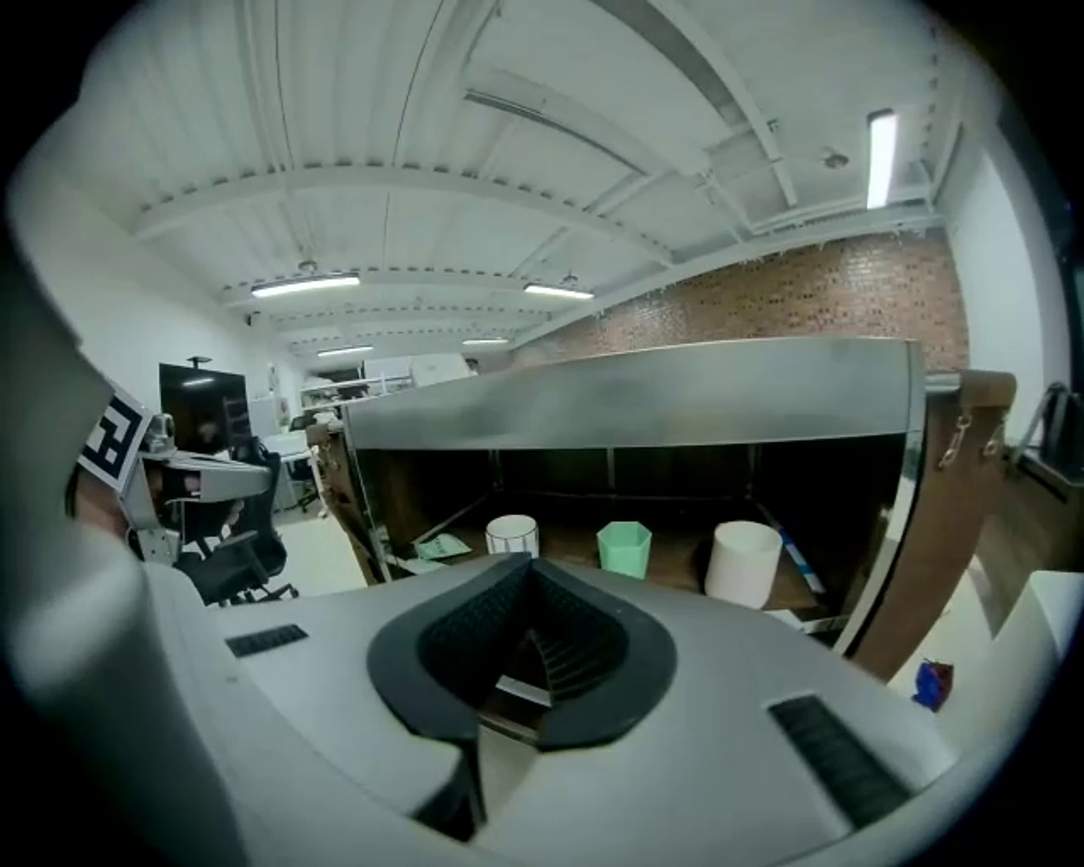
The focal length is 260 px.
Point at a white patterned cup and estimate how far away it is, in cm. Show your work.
Position in the image: (510, 535)
Edges: (486, 536), (537, 536)
Size in the image = 537 - 486 = 51 px
True size ~ 7.2 cm
Depth = focal length * true size / size in the image = 260 * 7.2 / 51 = 36.7 cm
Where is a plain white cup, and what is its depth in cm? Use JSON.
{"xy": [742, 564], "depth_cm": 22.3}
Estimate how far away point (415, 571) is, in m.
0.427
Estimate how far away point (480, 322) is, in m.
5.244
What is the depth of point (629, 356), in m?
0.192
